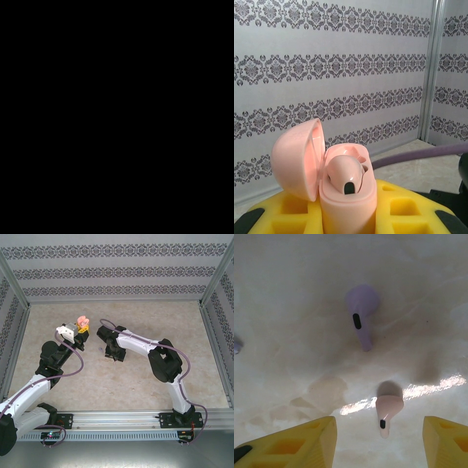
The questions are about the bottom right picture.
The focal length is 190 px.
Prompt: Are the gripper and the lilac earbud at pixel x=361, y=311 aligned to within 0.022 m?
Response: Nope

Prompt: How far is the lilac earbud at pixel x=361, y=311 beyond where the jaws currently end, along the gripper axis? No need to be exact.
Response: The remaining forward travel before the fingers are even with the lilac earbud at pixel x=361, y=311 is 2 cm.

